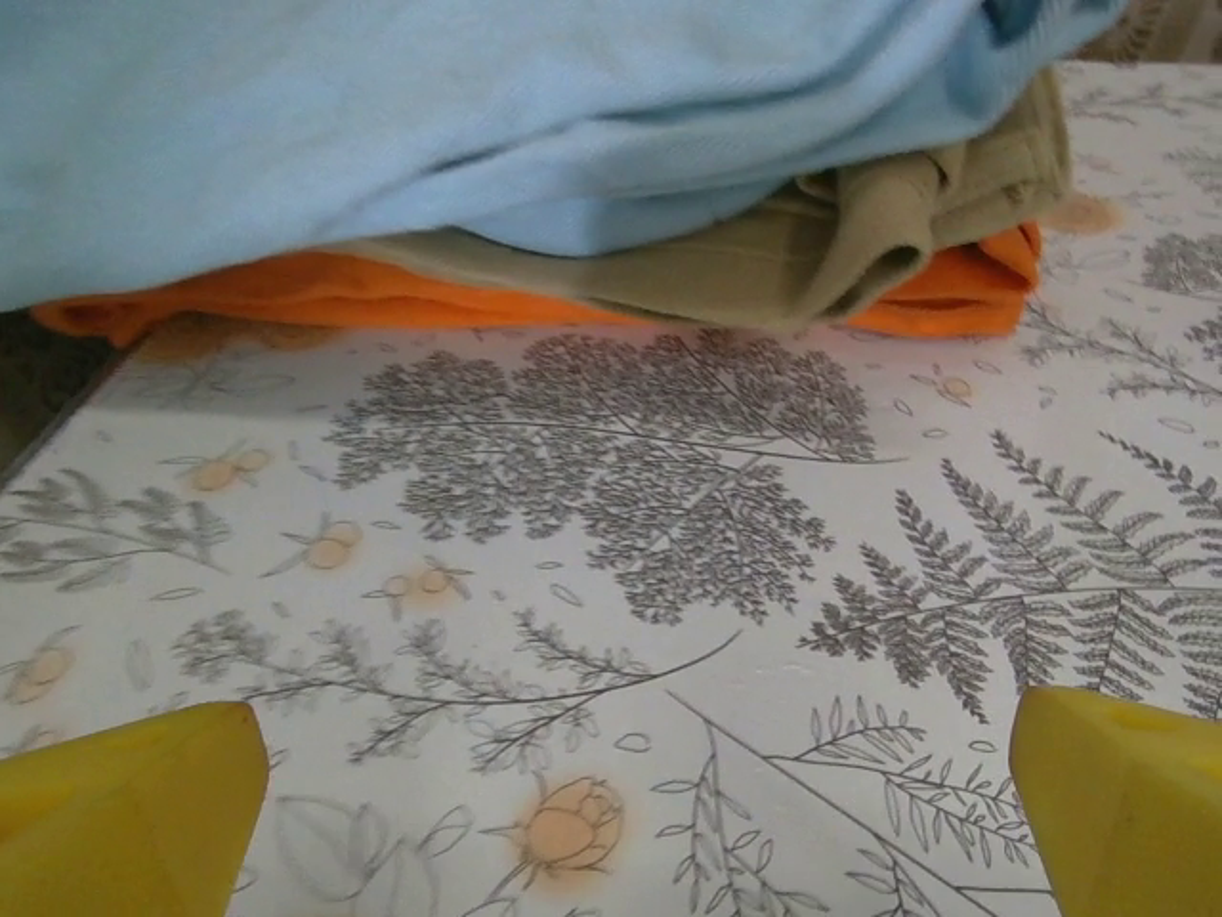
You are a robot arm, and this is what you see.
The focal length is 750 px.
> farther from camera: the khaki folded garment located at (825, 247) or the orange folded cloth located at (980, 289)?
The orange folded cloth is deeper.
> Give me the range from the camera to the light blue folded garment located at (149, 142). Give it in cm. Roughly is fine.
The depth is 17 centimetres.
